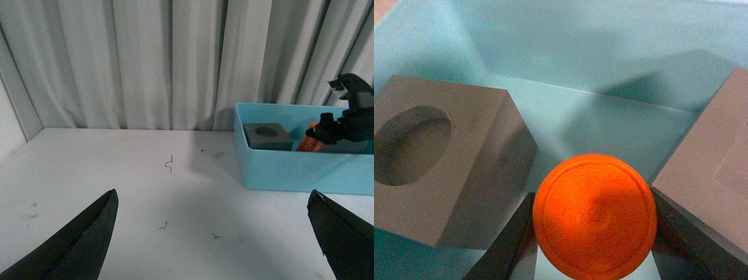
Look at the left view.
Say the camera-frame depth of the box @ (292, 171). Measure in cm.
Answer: about 44.3 centimeters
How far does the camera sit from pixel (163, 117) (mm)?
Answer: about 674 millimeters
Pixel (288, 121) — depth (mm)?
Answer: about 633 millimeters
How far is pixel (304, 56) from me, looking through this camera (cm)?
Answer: about 56.9 centimeters
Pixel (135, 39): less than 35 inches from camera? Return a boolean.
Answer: true
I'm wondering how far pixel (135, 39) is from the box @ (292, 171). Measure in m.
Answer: about 0.445 meters
